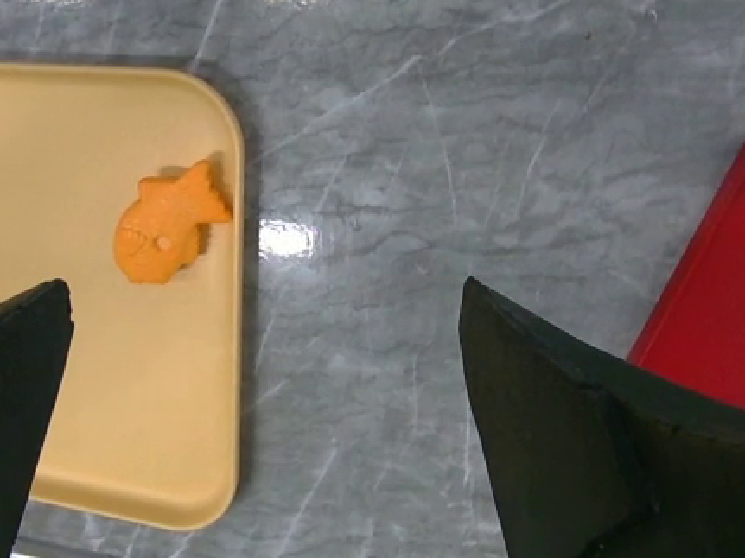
After mirroring the image left-to-right, on which side of the gripper, left or right, would the orange cookie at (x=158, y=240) sit? -> right
To keep the orange cookie in view, which half of the photo should you cover, the left or right? -> right
